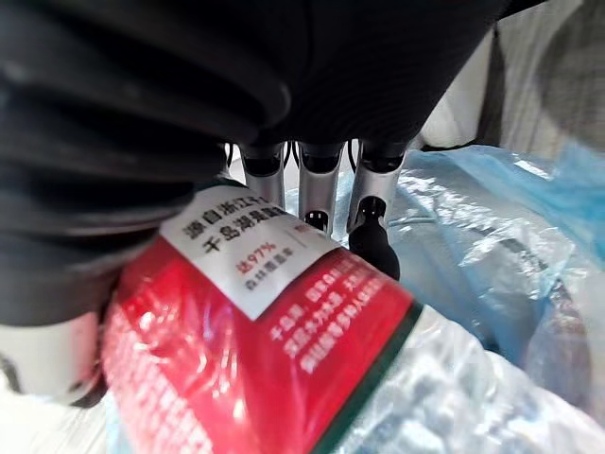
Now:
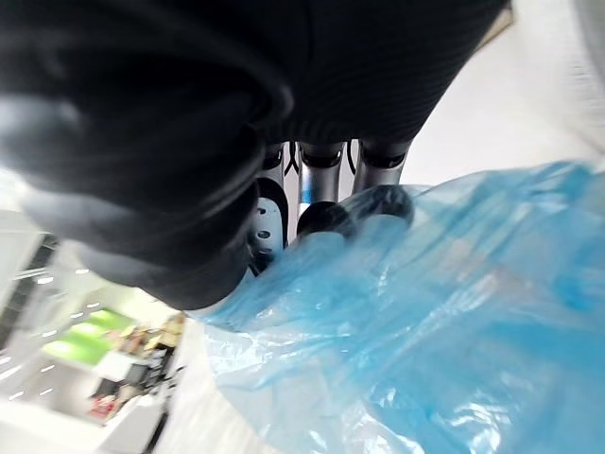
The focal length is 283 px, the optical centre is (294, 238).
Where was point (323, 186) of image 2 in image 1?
moved
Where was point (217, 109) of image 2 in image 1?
on the gripper
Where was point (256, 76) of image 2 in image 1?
on the gripper
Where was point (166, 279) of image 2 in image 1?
on the gripper
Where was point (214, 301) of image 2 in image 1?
on the gripper
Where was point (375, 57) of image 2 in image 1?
on the gripper
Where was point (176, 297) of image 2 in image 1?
on the gripper
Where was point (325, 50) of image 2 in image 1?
on the gripper
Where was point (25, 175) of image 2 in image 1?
out of view
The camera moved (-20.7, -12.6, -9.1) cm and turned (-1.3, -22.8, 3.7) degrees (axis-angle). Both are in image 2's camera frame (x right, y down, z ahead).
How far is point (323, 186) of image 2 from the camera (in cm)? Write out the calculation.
Match in image 1: it moved, so can't triangulate
Depth by eye ~ 13.2 cm
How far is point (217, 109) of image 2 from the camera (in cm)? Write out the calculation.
Match in image 1: it moves with the camera, so can't triangulate
Depth by eye ~ 4.6 cm
